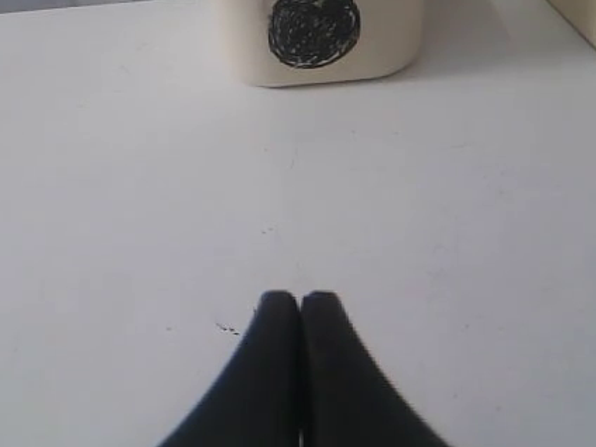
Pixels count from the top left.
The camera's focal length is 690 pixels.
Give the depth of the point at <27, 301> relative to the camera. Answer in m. Somewhere near 0.367 metres.
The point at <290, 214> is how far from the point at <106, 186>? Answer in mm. My estimate is 126 millimetres.
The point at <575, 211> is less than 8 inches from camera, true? no
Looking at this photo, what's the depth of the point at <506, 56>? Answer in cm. It's 53.5 centimetres away.
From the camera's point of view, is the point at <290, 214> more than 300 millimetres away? yes
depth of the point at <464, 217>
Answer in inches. Somewhere near 15.4 inches.
